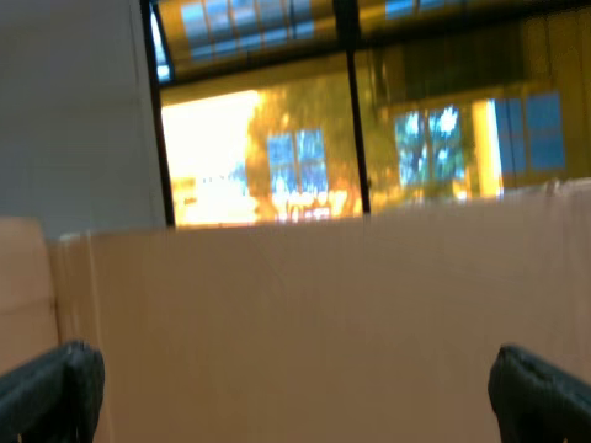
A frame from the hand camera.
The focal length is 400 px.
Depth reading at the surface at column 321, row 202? Approximately 2.27 metres
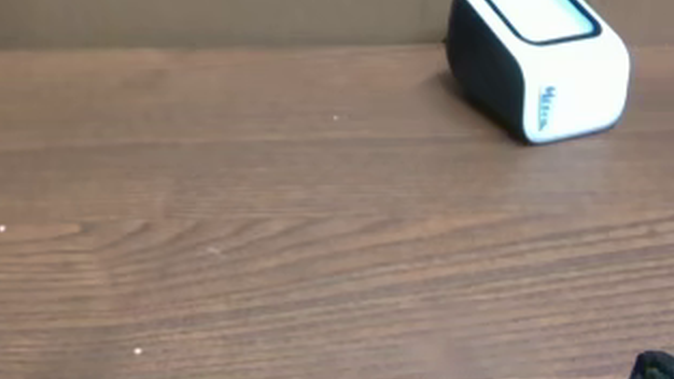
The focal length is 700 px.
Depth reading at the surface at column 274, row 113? Approximately 0.52 metres
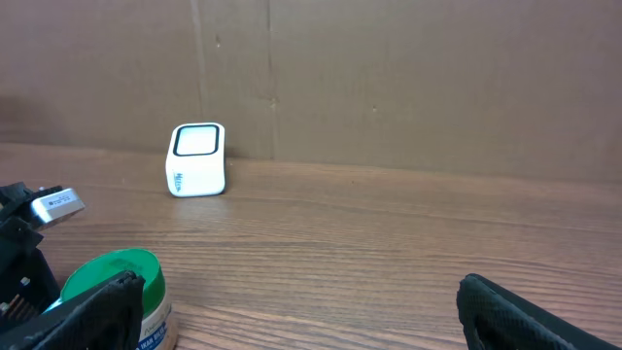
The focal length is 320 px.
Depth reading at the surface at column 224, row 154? Approximately 0.53 metres
